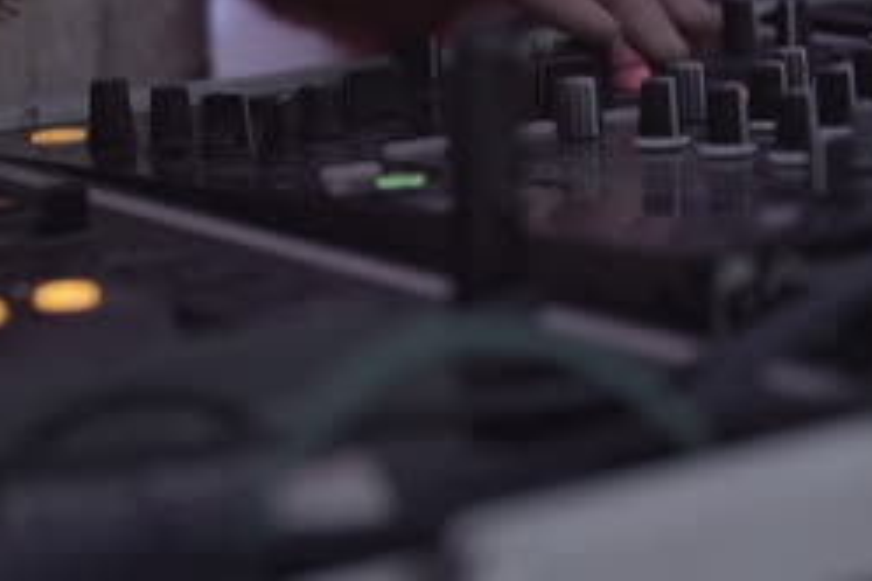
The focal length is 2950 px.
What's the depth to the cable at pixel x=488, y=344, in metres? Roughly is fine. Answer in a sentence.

From where the picture was taken, the cable at pixel x=488, y=344 is about 0.70 m away.

